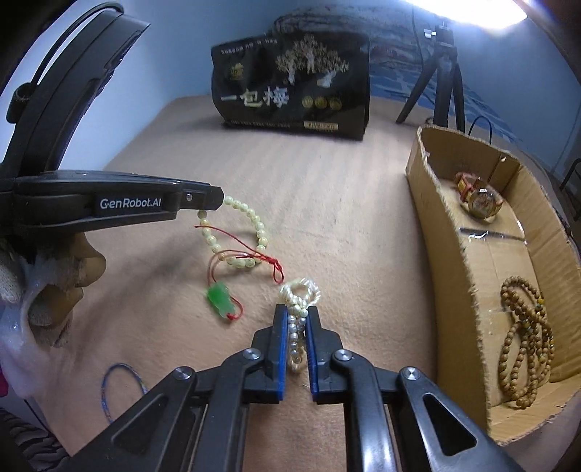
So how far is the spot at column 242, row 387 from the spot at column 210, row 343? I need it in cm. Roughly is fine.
Around 9 centimeters.

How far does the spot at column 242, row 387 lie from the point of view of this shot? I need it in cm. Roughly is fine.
6 centimeters or so.

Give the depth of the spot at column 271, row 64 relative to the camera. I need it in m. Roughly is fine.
0.22 meters, roughly.

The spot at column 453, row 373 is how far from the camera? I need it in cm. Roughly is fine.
Maybe 9 centimeters.

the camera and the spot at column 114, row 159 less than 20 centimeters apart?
No

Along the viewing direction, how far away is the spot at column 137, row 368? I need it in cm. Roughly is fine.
It's 14 centimeters away.

